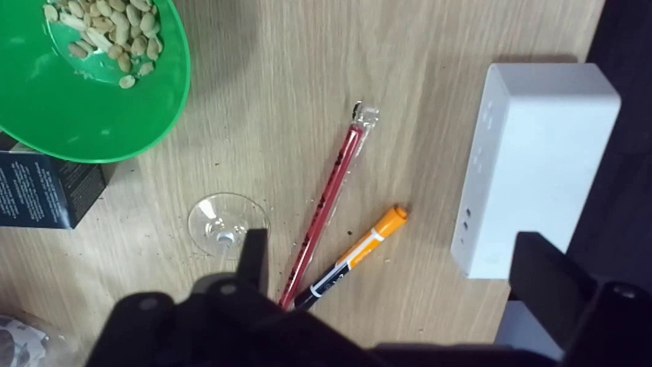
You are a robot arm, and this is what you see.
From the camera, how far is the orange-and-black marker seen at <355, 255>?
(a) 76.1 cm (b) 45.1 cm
b

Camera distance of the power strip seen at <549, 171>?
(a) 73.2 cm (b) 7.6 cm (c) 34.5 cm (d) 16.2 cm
c

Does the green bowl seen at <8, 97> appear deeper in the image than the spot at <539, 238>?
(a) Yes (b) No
a

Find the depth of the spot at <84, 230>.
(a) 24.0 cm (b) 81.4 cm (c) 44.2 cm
c

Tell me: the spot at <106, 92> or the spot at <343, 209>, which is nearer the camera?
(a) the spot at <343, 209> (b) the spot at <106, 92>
b

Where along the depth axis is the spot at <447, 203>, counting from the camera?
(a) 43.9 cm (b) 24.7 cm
a

